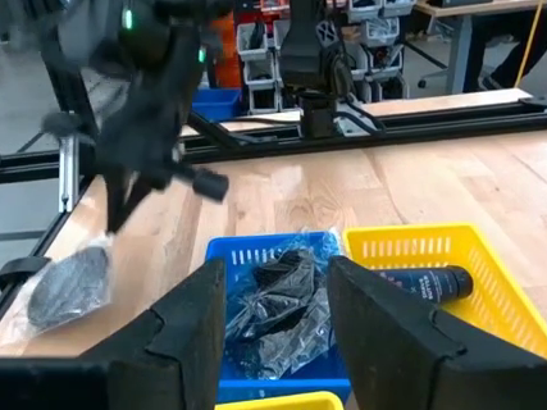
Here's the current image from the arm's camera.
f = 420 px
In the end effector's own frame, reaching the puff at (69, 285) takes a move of 182 mm to the left, 176 mm down and 273 mm forward.
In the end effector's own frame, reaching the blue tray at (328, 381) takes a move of 45 mm to the right, 131 mm down and 96 mm forward.
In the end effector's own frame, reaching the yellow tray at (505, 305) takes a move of 183 mm to the right, 118 mm down and 154 mm forward.
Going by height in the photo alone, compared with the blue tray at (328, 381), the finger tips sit higher.
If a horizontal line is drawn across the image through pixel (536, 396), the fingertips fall above it.
